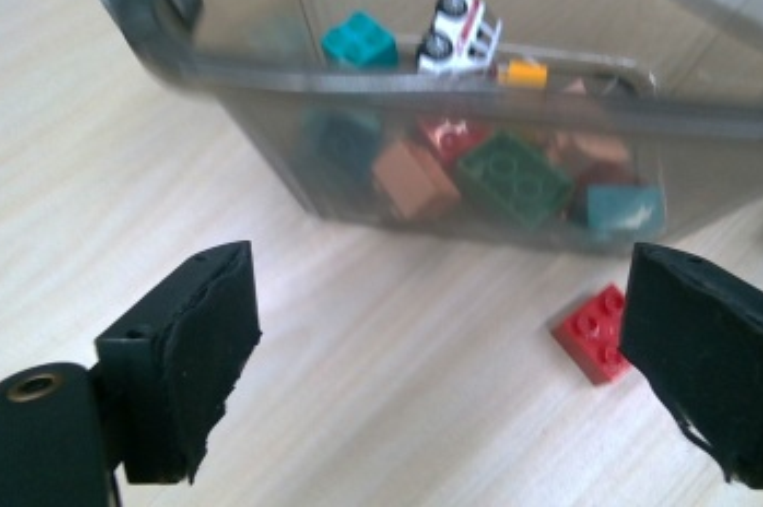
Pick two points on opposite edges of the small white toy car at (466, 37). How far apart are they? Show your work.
Physical span ≈ 3.6 cm
Edge pixels: (432, 24), (495, 49)
Apparent span = sqrt((495 - 432)^2 + (49 - 24)^2) = 68 px
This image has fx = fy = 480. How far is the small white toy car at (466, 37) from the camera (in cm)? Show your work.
Depth = focal length * physical span / apparent span = 480 * 3.6 / 68 = 25.4 cm
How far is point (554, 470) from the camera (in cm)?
20.1
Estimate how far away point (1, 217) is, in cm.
25.9
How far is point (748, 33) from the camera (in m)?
0.283
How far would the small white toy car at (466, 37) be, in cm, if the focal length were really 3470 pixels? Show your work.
Depth = focal length * physical span / apparent span = 3470 * 3.6 / 68 = 183.7 cm
